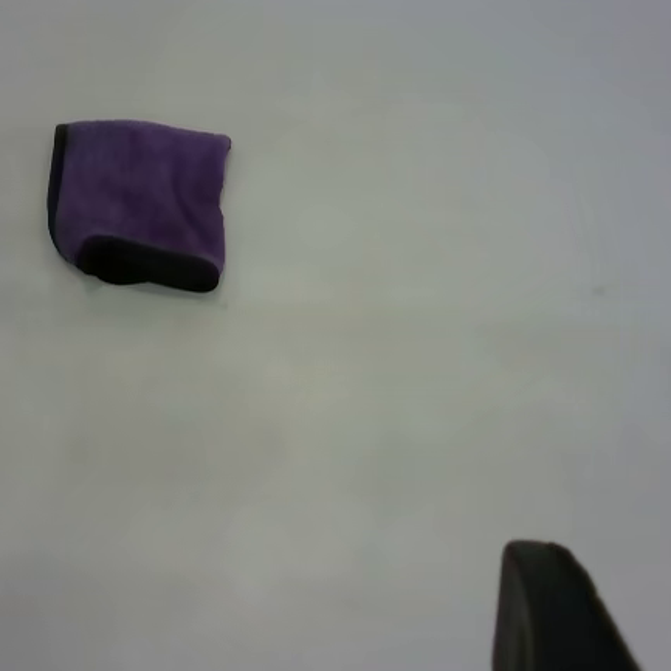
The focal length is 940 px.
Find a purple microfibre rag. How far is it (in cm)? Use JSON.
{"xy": [134, 213], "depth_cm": 58.2}
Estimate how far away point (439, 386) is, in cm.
52.8
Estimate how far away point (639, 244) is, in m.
0.576
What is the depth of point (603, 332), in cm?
54.5
